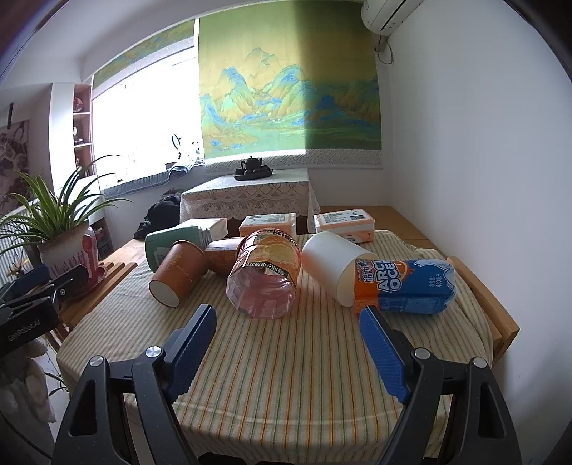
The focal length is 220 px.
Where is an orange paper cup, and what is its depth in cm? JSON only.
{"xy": [185, 264], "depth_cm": 29.8}
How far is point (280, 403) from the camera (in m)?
0.161
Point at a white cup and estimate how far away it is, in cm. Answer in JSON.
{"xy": [328, 257], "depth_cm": 27.1}
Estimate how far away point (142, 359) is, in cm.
6.0
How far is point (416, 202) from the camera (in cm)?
128.6
